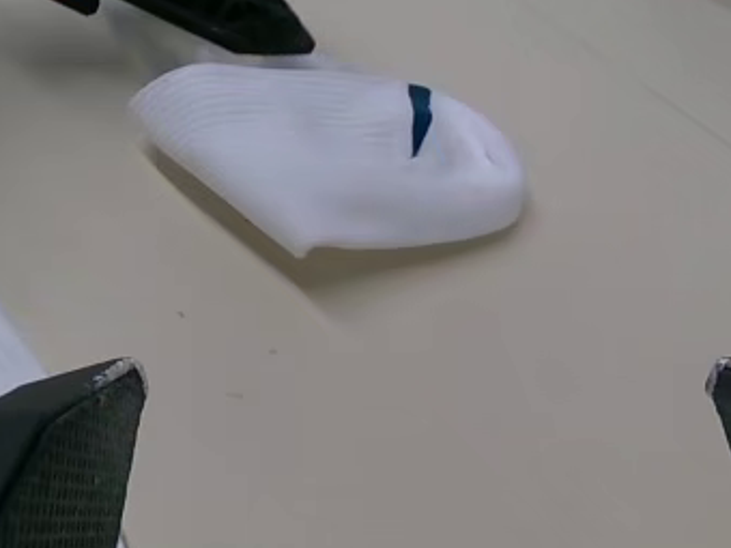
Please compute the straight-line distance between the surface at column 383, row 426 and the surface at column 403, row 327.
roughly 3.5 cm
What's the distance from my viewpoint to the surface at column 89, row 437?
Looks like 8.5 cm.
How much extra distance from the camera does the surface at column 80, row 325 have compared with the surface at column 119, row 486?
Approximately 13.4 cm.
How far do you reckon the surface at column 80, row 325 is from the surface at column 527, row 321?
My estimate is 12.6 cm.
